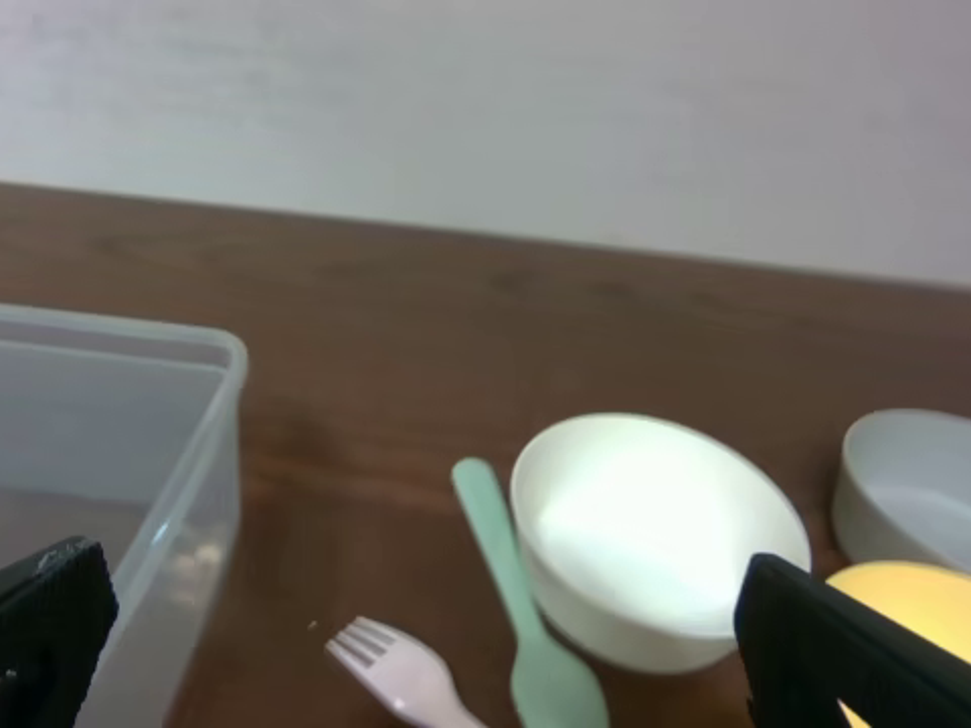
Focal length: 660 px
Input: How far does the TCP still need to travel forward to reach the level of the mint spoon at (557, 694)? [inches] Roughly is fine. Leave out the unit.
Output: 4
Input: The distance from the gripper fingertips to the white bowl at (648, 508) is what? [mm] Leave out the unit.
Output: 259
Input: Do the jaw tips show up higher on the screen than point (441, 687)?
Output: yes
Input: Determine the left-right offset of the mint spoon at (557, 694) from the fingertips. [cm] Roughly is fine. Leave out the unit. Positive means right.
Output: 5
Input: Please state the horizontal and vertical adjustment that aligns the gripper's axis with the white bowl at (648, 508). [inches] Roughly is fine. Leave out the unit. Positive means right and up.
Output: 4, -5
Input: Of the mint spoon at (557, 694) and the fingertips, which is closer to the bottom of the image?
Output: the mint spoon at (557, 694)
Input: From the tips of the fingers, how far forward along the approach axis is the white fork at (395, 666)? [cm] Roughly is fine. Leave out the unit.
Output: 11
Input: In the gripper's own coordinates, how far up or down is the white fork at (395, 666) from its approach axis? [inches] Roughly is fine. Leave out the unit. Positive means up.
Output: -5
